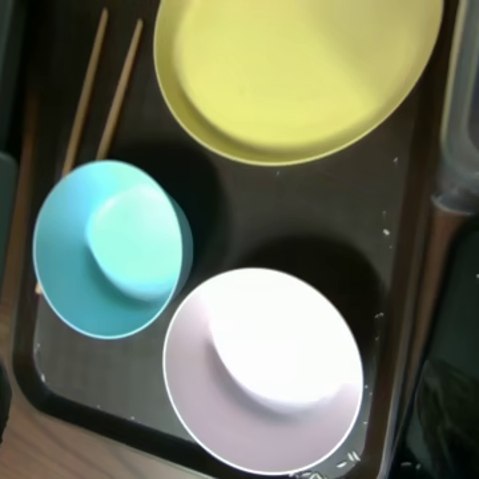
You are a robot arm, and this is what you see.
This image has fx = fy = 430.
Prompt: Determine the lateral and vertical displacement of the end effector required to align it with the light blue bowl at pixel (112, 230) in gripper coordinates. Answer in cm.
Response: The alignment correction needed for the light blue bowl at pixel (112, 230) in the end effector's frame is 7.7 centimetres left and 6.5 centimetres down.

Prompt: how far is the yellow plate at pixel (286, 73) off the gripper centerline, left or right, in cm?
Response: With respect to the gripper tips, the lateral displacement of the yellow plate is 5.2 centimetres right.

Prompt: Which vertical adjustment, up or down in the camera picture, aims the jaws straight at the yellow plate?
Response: In image space, the end effector points at the yellow plate after moving up.

